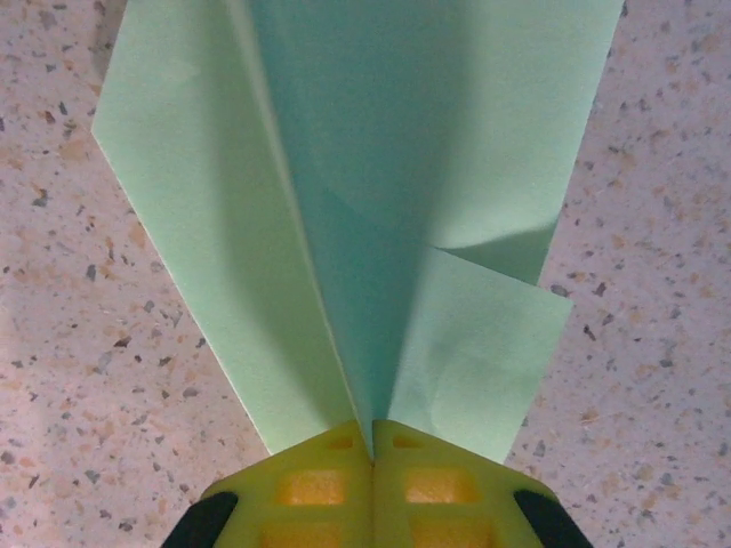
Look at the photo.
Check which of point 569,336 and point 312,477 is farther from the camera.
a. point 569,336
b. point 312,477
a
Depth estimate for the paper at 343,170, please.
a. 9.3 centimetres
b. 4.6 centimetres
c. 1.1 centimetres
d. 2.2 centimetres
a
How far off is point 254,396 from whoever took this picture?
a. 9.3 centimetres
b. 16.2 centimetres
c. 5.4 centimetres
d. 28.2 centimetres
a
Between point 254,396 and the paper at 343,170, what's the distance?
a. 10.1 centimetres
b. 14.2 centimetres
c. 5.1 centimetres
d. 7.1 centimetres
c
